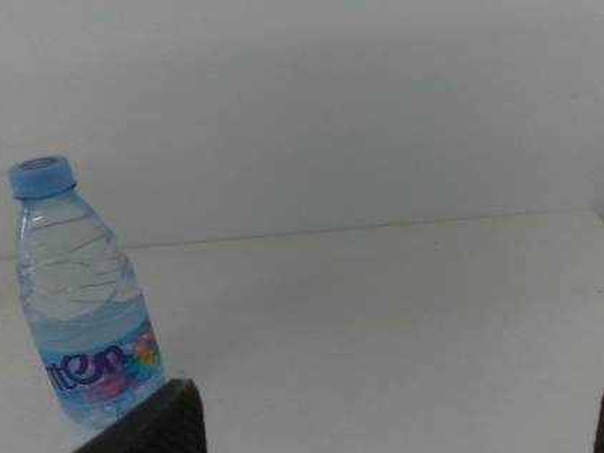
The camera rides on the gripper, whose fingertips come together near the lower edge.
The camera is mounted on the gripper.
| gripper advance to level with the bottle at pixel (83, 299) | 0.23 m |
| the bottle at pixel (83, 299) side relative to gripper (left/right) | left |
